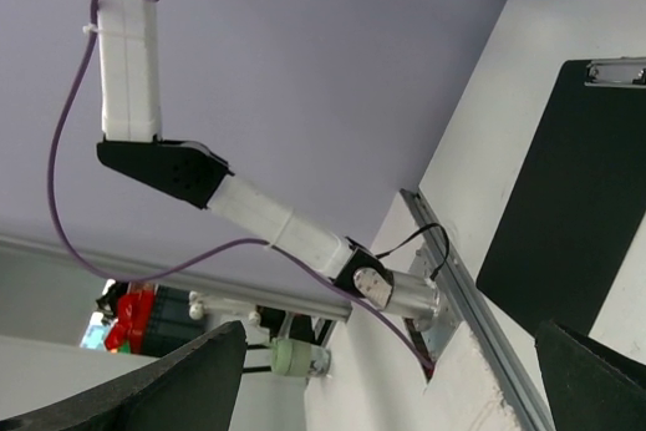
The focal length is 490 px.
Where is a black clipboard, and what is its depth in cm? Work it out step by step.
Position in the image: (615, 118)
Edges: (519, 324), (640, 59)
Span in the image = sqrt((640 - 519)**2 + (324 - 59)**2) = 291 px
Actual span ~ 30.4 cm
Depth = focal length * actual span / span in the image = 490 * 30.4 / 291 = 51.2 cm
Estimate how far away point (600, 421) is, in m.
0.10
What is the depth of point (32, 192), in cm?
82.9
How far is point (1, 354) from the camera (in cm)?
273.7
